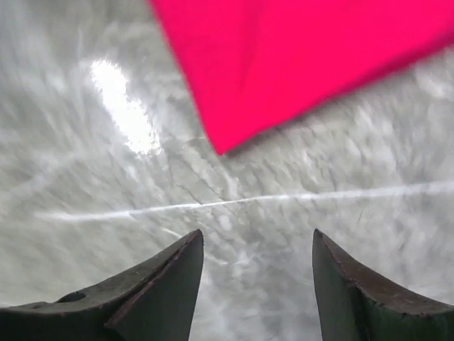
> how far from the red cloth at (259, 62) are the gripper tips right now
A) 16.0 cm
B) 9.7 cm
B
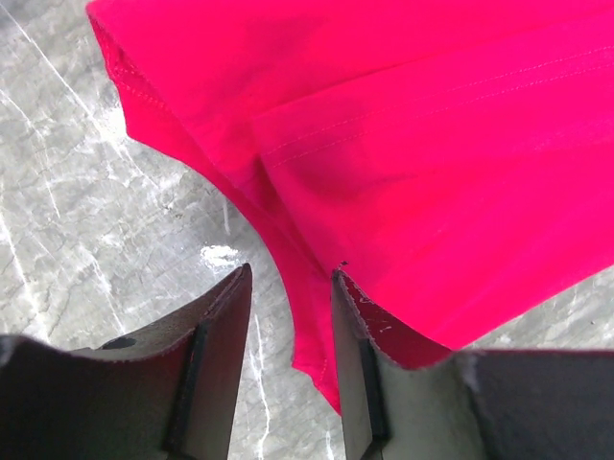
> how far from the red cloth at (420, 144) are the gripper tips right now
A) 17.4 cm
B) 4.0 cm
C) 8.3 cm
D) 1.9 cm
C
